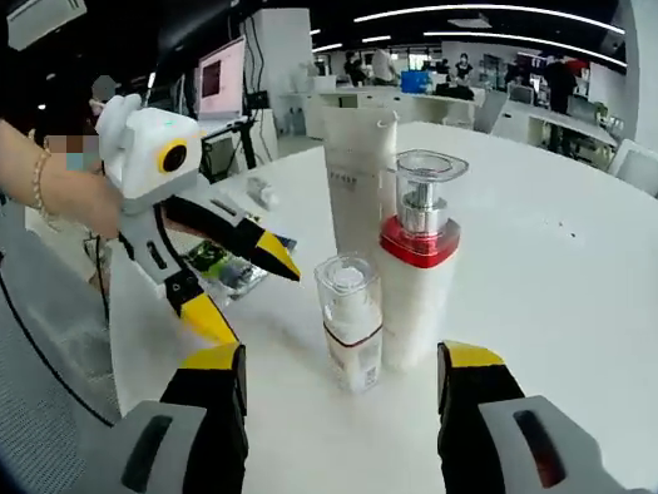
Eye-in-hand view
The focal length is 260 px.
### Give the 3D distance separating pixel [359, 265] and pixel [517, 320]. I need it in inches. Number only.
7.9

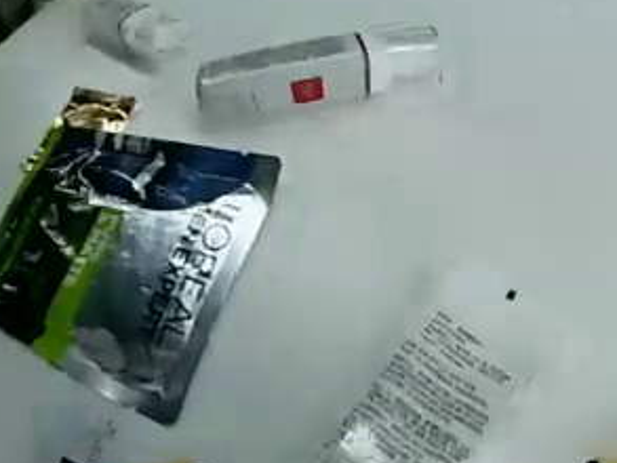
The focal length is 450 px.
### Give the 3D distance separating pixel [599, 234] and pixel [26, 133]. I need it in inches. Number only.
13.6

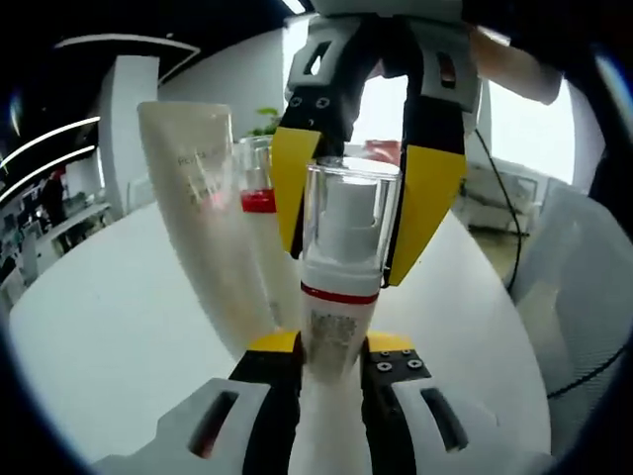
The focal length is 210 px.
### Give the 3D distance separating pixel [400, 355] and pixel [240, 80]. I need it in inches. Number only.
120.4

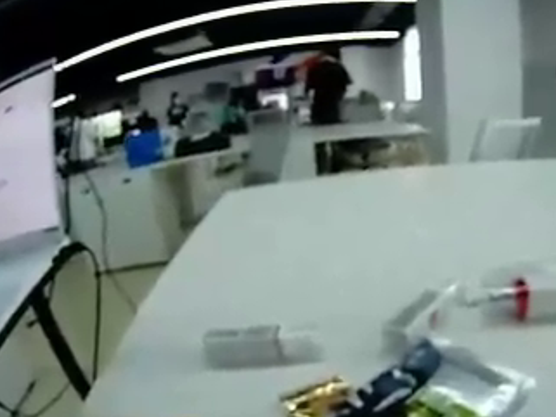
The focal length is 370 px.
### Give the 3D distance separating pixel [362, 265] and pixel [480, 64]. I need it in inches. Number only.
109.0

